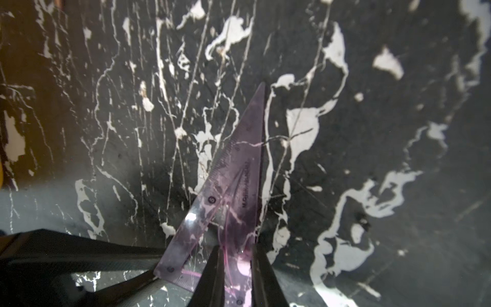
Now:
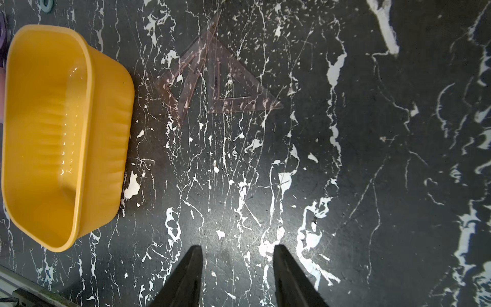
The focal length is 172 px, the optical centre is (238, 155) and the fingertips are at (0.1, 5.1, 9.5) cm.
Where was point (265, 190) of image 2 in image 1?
[253, 153]
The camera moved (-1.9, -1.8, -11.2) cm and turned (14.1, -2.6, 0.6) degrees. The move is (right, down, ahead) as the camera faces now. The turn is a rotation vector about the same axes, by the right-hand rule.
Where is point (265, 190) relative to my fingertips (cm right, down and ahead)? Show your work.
Same point in image 1: (253, 153)
Lens distortion: small
With the camera's turn undone = (253, 153) rotated by (-14.1, 2.6, -0.6) degrees = (262, 196)
Parallax in y = 196 - 190 = 6 px, too small to triangulate
Depth by eye ~ 19.6 cm
Right of the camera ~ 3.1 cm
Down from the camera ~ 3.7 cm
From the fingertips = (right, down, depth) - fingertips = (3.1, 3.7, 19.6) - (0.1, 5.1, 9.5) = (3.0, -1.4, 10.1) cm
Would closing now pinch that exact spot? no
